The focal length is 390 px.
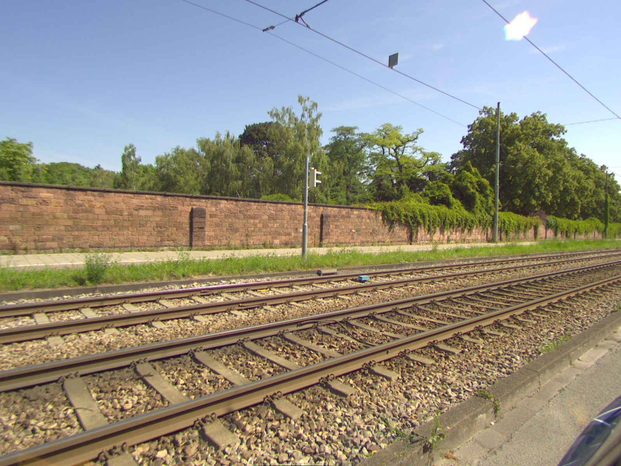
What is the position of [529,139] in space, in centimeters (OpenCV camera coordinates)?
(2733, -1127, 4900)

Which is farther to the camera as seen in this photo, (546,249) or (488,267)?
(546,249)

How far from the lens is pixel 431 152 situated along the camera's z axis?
4351cm

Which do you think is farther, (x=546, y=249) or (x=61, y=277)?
(x=546, y=249)

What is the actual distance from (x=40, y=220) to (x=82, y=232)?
1192 millimetres

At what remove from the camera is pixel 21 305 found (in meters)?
6.00

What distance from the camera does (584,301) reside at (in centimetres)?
836

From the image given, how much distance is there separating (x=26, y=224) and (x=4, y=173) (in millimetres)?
61469

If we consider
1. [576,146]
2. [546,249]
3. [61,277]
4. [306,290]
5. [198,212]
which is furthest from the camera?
[576,146]

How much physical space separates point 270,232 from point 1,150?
203 ft

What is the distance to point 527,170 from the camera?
147 ft

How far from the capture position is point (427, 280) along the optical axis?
10.7 m

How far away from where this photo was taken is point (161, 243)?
45.6ft

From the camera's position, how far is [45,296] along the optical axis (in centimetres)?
663

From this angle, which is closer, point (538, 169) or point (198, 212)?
point (198, 212)

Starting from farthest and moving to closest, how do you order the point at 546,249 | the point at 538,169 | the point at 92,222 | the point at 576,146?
the point at 576,146 → the point at 538,169 → the point at 546,249 → the point at 92,222

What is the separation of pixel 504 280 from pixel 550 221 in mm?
41100

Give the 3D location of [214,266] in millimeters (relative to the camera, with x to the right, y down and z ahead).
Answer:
(-2354, 803, 9348)

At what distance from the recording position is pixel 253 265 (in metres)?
10.0

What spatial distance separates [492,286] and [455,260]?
6640mm

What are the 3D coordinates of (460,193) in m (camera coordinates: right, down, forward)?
(11.99, -3.07, 31.31)

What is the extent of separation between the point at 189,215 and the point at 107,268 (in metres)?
6.32

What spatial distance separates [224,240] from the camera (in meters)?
15.7
